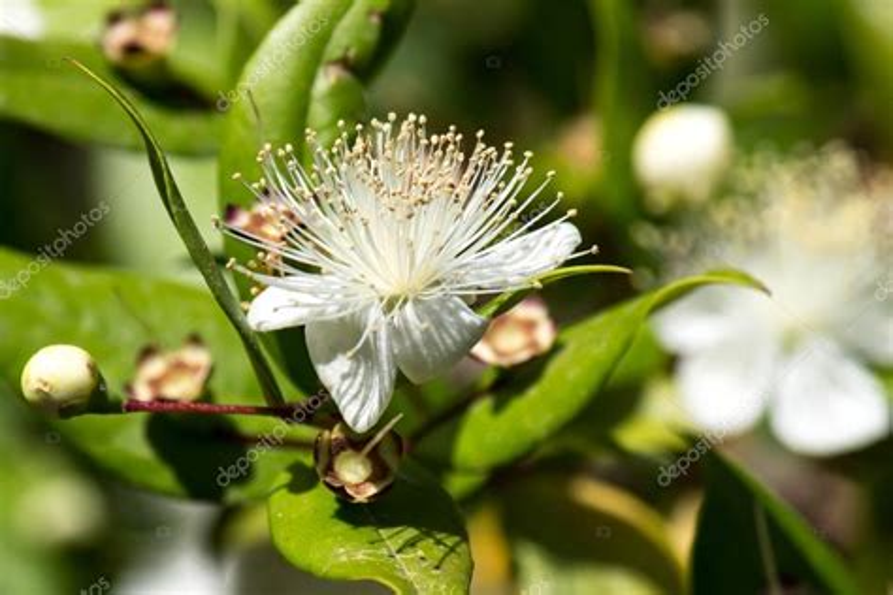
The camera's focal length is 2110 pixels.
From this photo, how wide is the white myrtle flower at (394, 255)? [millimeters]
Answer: Roughly 24 mm.
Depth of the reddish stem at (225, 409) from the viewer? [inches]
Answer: Roughly 6 in.
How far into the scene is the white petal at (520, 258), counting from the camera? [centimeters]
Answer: I'd estimate 15 cm.
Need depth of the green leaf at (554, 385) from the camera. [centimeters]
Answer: I'd say 16 cm.
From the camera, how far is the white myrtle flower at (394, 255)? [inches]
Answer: 6 in or so.
